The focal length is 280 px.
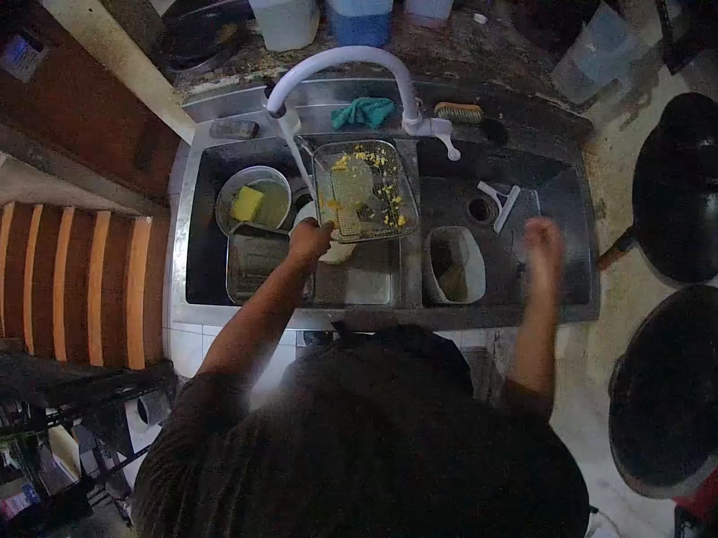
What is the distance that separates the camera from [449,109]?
59.2cm

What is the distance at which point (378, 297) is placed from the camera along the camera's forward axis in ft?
2.60

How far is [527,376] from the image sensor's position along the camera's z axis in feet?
1.25

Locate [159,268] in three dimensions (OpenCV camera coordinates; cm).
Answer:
(-128.0, -1.2, 143.8)

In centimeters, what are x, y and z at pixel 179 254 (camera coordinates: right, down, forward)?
(-45.2, -3.9, 58.6)

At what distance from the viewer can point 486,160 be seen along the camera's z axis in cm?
74.5

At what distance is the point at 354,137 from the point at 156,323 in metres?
1.60

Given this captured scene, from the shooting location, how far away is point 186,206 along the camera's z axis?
0.60m

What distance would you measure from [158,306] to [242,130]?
4.557ft

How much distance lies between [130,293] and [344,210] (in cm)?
149.4

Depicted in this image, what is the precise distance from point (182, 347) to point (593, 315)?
2.01m

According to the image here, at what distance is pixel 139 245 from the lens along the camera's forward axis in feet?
4.09

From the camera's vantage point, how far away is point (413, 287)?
61.1 centimetres

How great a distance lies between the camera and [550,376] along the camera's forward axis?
367 millimetres

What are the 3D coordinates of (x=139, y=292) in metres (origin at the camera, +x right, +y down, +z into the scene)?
(-1.292, 0.123, 1.242)

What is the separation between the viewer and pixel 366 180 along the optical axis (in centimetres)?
66.5

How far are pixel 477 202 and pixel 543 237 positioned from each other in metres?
0.46
